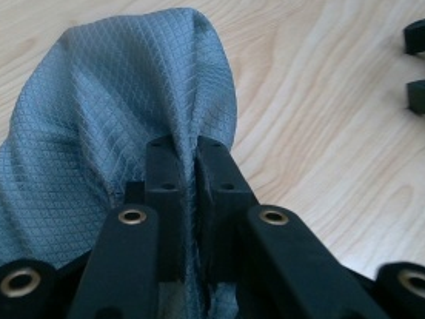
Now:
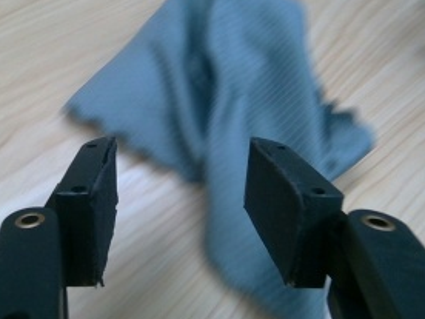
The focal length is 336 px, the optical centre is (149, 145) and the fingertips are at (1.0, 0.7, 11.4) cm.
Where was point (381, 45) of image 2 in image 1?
[351, 91]
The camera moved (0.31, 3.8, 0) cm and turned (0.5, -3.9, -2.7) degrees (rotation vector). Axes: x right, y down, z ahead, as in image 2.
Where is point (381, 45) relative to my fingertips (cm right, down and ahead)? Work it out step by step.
Match in image 1: (351, 91)
Lens distortion: small
With the camera's turn undone = (351, 91) rotated by (-0.5, 3.9, 2.7) degrees = (386, 102)
Shift in y = 102 - 45 = 57 px
Pixels from centre = 102 - 145 = -43 px
Depth = (focal length · move down - pixels from centre · move ahead) / shift = (336 · 3.8 - (-43) · 0) / 57 = (1276.8 - 0) / 57 = 1276.8 / 57 = 22.4 cm
Right of the camera ≈ 15.6 cm
Down from the camera ≈ -6.8 cm
From the fingertips = (right, down, depth) - fingertips = (15.6, -6.8, 22.4) - (1.0, 0.7, 11.4) = (14.6, -7.5, 11.0) cm
Would closing now pinch that exact spot? no
